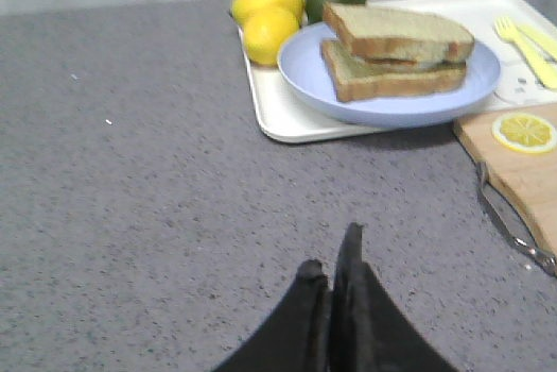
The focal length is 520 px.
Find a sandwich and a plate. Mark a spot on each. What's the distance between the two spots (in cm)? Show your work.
Sandwich: pixel (387, 52), depth ≈ 48.7 cm
Plate: pixel (300, 61), depth ≈ 56.3 cm
Offset in the image plane ≈ 8.8 cm
Depth offset = 56.3 - 48.7 = 7.6 cm
Total distance = √(offset in the image plane² + depth offset²) = √(8.8² + 7.6²) = 11.6 cm
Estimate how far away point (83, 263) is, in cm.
37.5
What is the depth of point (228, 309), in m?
0.35
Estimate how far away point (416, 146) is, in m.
0.49
